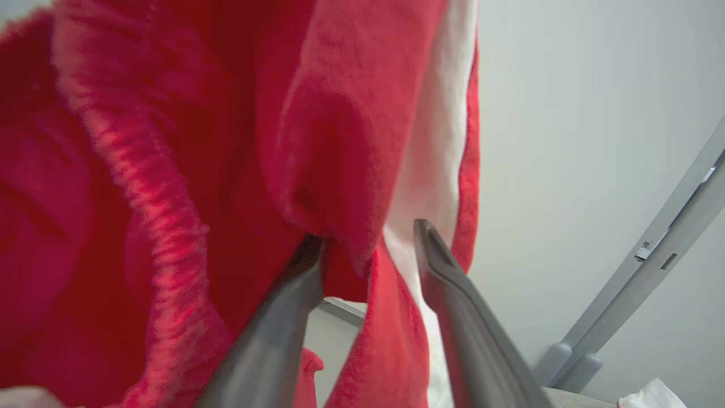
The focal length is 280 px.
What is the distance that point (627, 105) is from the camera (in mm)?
424

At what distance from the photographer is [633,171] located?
450mm

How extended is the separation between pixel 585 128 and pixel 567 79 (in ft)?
0.292

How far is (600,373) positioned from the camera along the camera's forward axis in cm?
57.0

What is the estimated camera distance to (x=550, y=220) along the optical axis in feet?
1.692

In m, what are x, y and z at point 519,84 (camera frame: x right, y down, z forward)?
(0.266, -0.200, 0.462)

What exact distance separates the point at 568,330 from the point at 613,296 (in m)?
0.113

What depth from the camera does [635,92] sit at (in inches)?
16.32

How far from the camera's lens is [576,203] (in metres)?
0.493

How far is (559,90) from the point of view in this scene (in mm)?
447

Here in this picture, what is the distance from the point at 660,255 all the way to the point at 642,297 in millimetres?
89

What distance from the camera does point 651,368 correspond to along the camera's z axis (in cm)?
53.1

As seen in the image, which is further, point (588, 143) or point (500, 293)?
point (500, 293)

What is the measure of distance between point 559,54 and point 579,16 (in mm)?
57

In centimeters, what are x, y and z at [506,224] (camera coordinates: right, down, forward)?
(28.4, 4.3, 54.4)

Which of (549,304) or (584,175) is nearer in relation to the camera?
(584,175)

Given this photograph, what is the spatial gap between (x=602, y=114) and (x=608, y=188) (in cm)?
12.9

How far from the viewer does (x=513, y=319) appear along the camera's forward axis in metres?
0.598

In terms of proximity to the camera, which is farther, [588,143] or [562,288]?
[562,288]

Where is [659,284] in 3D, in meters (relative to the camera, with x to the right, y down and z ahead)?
(0.550, 0.152, 0.485)

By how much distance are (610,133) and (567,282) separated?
0.289 meters
